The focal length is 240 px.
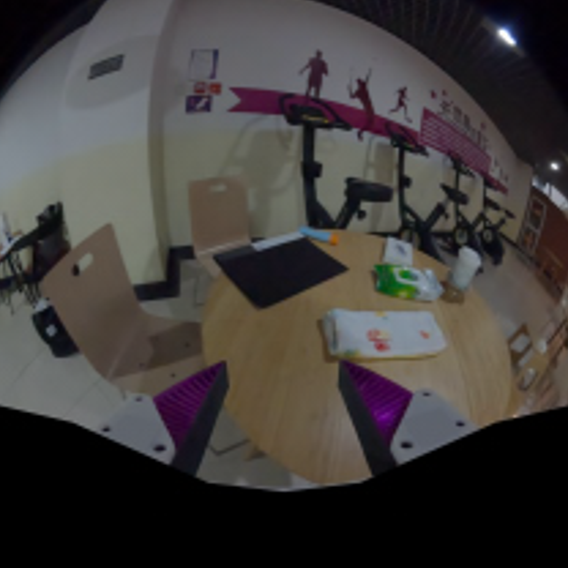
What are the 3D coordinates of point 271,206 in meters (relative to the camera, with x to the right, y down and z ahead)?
(-0.113, -0.712, 2.112)

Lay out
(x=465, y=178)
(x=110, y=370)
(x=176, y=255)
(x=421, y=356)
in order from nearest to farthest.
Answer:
(x=421, y=356) → (x=110, y=370) → (x=176, y=255) → (x=465, y=178)

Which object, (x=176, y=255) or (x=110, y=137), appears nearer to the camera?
(x=110, y=137)

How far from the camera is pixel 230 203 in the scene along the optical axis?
1362mm

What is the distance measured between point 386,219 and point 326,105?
1677 mm

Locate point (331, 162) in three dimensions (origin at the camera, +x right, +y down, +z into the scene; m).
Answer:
(0.456, -1.151, 2.037)

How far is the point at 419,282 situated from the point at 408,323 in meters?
0.173

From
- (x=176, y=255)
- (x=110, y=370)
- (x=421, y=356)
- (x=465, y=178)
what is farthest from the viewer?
(x=465, y=178)

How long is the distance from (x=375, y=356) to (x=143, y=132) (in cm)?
150.3

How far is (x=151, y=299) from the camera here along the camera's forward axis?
1.622 m

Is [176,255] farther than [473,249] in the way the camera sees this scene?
No

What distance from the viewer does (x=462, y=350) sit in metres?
0.460

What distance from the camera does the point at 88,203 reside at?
105.6 centimetres

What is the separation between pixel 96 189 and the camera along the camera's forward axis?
103.6 cm

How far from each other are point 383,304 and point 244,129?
174.2 cm

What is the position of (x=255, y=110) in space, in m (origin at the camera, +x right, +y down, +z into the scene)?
(-0.230, -1.375, 1.526)

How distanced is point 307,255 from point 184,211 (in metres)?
1.554

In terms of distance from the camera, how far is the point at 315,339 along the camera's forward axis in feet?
1.558

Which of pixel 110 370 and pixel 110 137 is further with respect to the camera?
pixel 110 137

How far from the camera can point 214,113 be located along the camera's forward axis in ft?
4.701

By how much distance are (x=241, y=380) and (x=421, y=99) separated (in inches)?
126.21

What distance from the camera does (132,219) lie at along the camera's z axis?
4.159 ft

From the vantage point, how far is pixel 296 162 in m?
1.929
